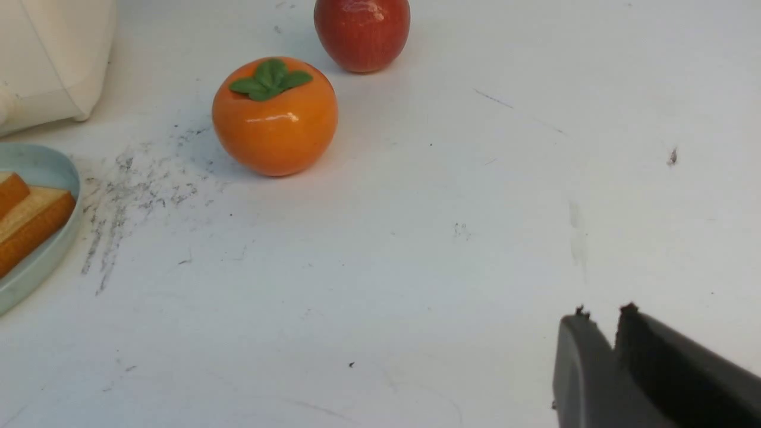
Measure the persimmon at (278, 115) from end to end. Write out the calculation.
Actual size ≈ 8.0 cm
Edges: (225, 80), (326, 148)
Apparent size = √((326 - 225)² + (148 - 80)²) = 122 px
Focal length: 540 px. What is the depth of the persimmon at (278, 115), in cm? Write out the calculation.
Depth = focal length · actual size / apparent size = 540 · 8.0 / 122 = 35.4 cm
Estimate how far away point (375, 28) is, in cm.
43.4
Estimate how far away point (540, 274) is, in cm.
29.1
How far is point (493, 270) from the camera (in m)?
0.296
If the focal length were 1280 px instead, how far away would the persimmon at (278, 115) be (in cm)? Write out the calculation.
Depth = focal length · actual size / apparent size = 1280 · 8.0 / 122 = 83.9 cm
